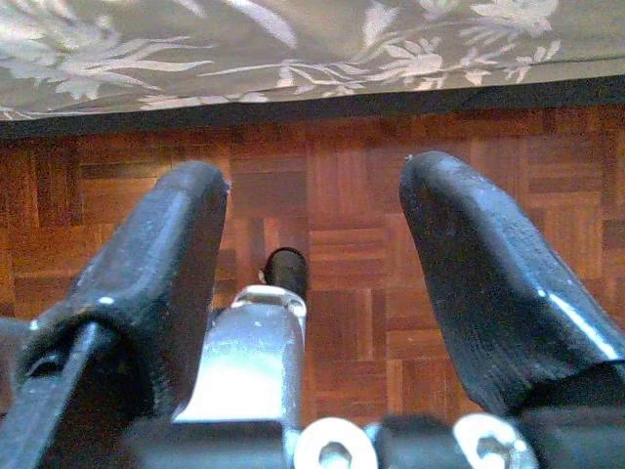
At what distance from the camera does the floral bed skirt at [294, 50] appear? 336 millimeters.
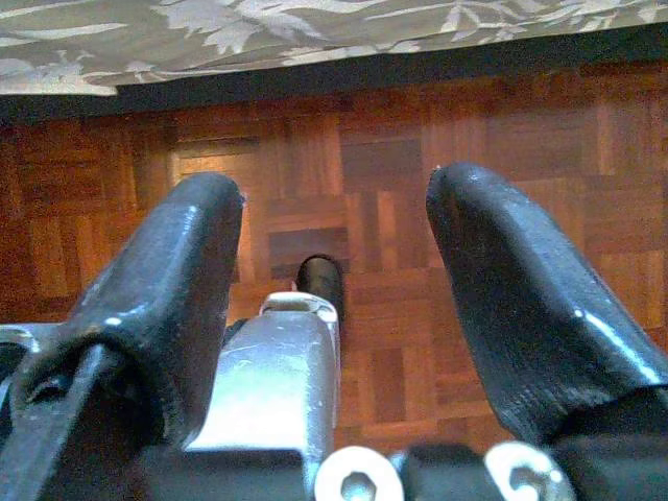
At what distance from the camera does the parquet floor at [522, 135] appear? 679 millimeters.
